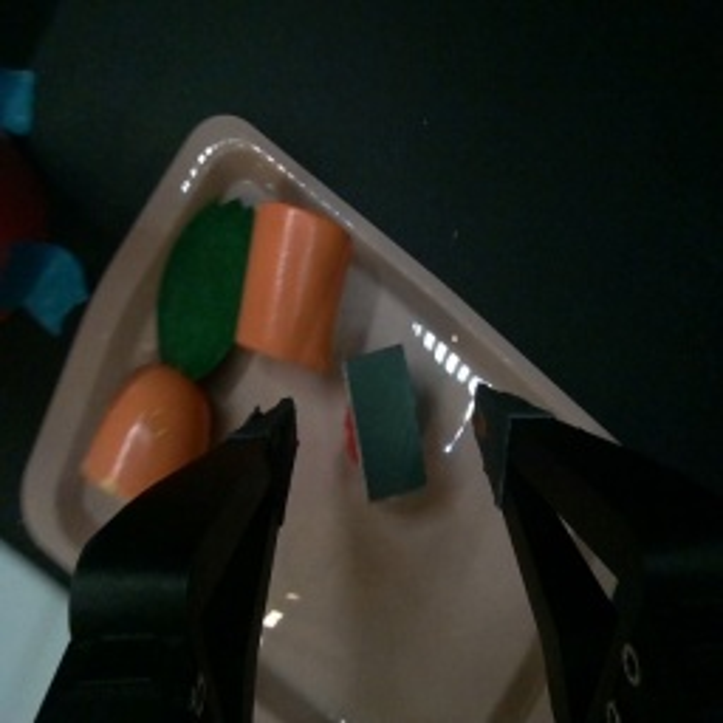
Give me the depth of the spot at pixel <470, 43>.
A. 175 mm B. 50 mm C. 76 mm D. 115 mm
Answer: A. 175 mm
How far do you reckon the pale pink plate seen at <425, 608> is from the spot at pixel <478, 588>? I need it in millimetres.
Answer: 22 mm
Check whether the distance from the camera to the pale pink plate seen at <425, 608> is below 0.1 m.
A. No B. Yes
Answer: A. No
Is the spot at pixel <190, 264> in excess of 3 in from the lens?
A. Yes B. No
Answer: A. Yes
